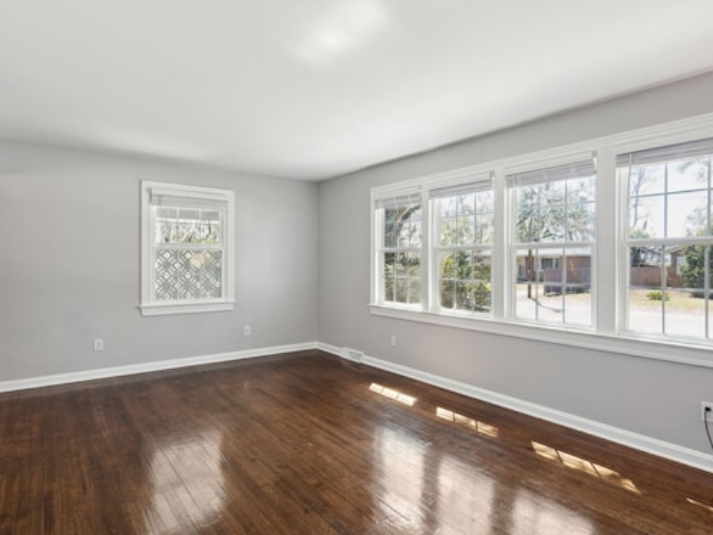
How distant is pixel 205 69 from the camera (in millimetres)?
2811

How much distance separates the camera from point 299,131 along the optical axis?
404 cm

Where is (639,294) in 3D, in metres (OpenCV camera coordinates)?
(2.09, 0.20, 3.06)

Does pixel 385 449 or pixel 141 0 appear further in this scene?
pixel 385 449

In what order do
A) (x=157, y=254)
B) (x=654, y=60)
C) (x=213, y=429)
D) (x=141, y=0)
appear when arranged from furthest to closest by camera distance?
(x=157, y=254)
(x=213, y=429)
(x=654, y=60)
(x=141, y=0)

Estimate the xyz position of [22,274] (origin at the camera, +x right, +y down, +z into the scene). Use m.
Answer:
(-3.44, 0.07, 4.53)

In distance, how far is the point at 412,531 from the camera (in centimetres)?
211

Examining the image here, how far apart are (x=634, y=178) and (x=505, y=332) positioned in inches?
64.1

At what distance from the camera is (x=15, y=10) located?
7.26 ft

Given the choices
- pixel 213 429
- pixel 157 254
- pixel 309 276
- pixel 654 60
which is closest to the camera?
pixel 654 60

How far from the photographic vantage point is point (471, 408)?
12.6 ft

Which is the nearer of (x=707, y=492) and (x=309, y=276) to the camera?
(x=707, y=492)

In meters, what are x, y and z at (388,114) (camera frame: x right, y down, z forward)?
(0.27, -1.28, 3.54)

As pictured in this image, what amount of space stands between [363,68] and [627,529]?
2.97m

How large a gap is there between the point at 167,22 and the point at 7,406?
3.79m

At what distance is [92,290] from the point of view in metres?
4.89

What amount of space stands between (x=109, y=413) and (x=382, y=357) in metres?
2.90

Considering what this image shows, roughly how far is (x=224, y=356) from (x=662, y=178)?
516cm

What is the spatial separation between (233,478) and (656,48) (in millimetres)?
3591

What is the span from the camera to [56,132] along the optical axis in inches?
165

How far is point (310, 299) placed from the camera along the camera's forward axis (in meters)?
6.51

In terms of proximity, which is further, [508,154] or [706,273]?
[508,154]

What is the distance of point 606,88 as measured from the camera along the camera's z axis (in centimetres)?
294
